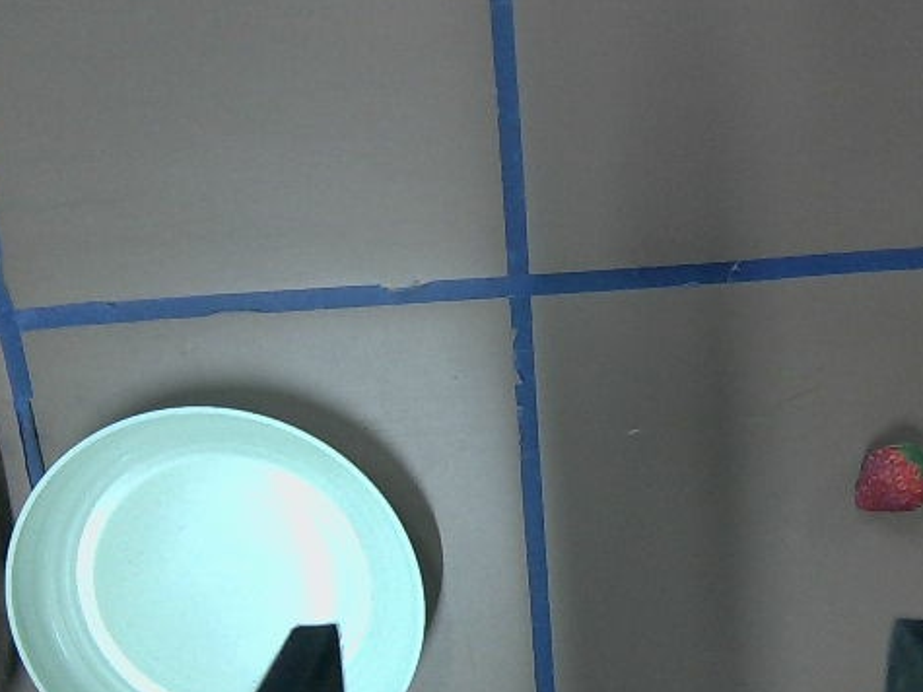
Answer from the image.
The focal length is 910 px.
Can you tell how far the red strawberry is from the camera?
Answer: That's 41.5 centimetres.
Is the red strawberry on the gripper's right or left side?
Answer: Right!
